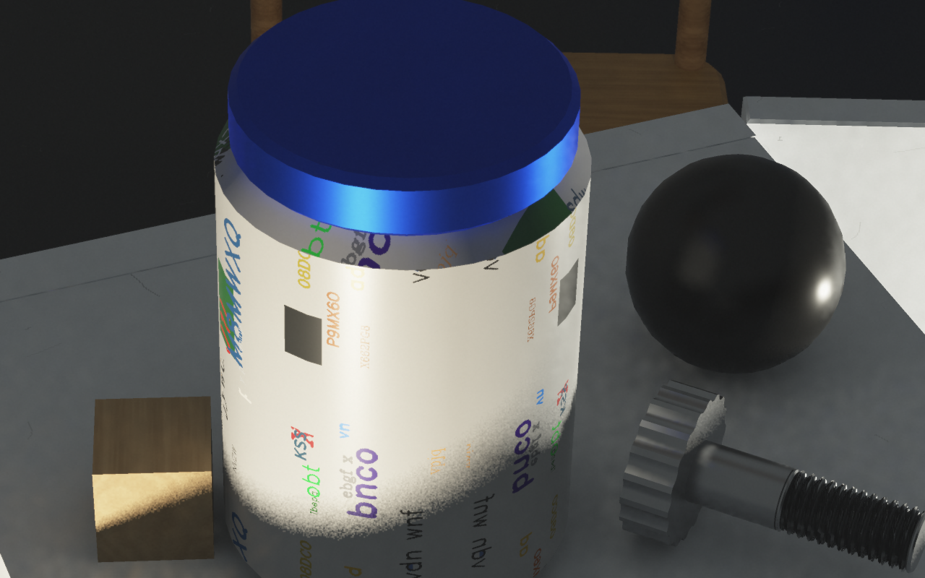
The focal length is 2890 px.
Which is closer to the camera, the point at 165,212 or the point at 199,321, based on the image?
the point at 199,321

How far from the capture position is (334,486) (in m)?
0.649

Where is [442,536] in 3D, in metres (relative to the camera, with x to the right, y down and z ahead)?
(-0.005, 0.056, 0.657)

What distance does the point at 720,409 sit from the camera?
701 millimetres

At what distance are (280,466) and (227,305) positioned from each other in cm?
3.9

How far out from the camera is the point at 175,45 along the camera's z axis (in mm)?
3452

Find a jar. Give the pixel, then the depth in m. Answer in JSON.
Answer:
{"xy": [399, 292], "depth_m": 0.613}

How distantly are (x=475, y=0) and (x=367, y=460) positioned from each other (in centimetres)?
293.6

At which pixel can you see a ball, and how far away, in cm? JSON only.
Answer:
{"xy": [736, 264], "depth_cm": 72.0}

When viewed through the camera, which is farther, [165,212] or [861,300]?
[165,212]

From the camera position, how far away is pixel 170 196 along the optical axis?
10.513 ft

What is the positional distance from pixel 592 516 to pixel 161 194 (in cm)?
252.7

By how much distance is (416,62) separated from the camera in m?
0.637

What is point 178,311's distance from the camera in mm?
772

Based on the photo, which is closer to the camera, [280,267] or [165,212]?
[280,267]

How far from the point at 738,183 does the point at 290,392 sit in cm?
14.8

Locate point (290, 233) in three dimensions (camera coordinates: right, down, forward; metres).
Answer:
(-0.037, -0.012, 0.616)

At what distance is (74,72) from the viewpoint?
3.398m

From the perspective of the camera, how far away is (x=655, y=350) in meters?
0.765
